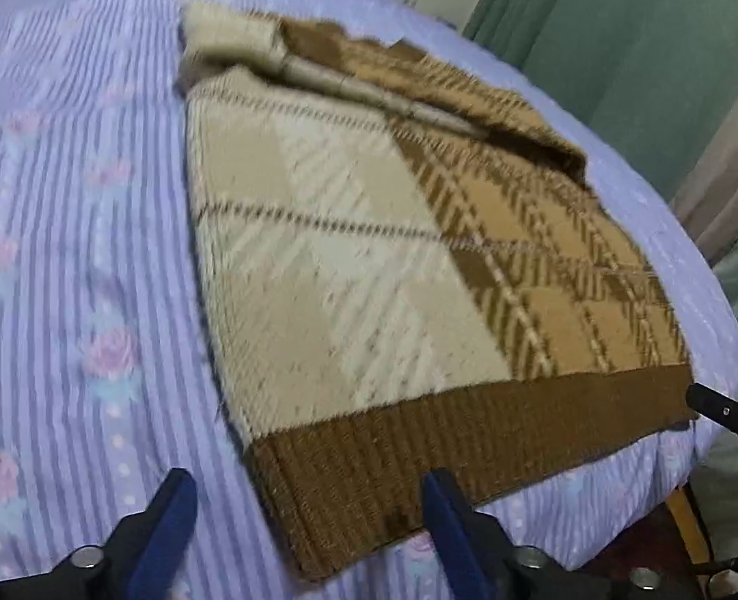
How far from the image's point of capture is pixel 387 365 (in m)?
0.146

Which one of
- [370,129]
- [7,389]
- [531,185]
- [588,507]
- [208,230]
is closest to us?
[7,389]

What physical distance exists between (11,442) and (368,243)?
6.00 inches

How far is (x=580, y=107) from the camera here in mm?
1500

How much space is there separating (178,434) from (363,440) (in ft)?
0.190

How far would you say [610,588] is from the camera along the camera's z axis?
2.51 inches

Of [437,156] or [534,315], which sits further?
[437,156]

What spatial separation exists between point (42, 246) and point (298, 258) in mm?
99

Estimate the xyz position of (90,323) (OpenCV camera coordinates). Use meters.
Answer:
(-0.092, 0.005, 0.118)

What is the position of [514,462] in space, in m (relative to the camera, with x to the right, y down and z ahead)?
(0.062, 0.064, 0.158)

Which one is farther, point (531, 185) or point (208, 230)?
point (531, 185)

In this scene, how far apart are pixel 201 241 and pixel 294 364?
5.4 cm

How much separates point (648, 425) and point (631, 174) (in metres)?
0.578

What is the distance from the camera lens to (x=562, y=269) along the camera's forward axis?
25.2 centimetres

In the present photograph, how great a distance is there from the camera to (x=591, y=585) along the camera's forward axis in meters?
0.065

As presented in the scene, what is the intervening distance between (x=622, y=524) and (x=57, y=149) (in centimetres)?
37.0

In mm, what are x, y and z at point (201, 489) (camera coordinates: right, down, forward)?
(-48, 54, 107)

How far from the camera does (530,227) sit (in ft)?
0.858

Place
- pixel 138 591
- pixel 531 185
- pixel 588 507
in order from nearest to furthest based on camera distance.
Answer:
pixel 138 591
pixel 588 507
pixel 531 185

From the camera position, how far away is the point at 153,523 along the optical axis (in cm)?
7.3

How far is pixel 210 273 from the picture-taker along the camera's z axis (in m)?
0.131

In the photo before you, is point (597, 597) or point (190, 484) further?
point (190, 484)

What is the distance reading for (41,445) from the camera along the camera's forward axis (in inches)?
3.64
